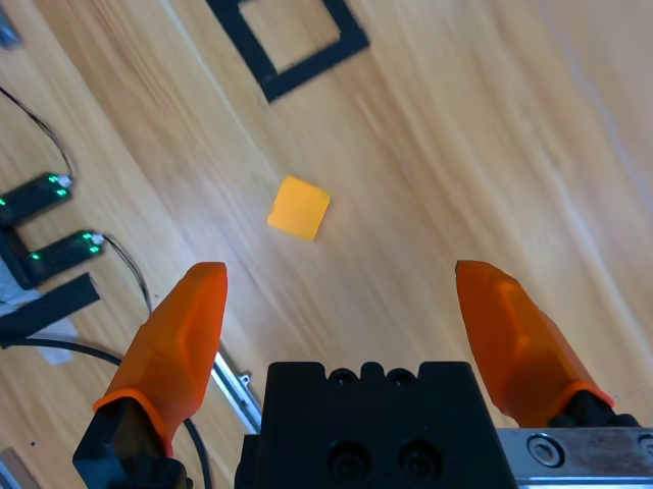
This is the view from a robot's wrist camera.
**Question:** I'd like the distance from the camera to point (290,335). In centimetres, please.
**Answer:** approximately 34.7 centimetres

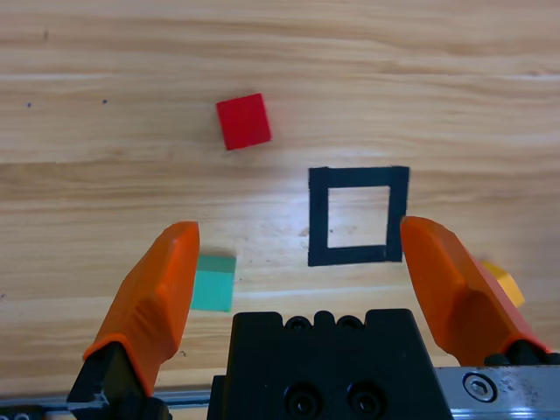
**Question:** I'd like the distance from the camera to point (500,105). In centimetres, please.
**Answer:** approximately 33.7 centimetres

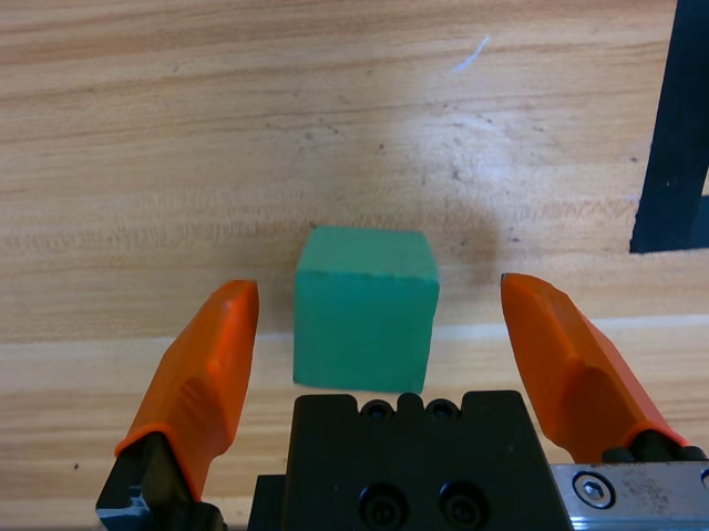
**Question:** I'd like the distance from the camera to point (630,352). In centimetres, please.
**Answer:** approximately 17.3 centimetres

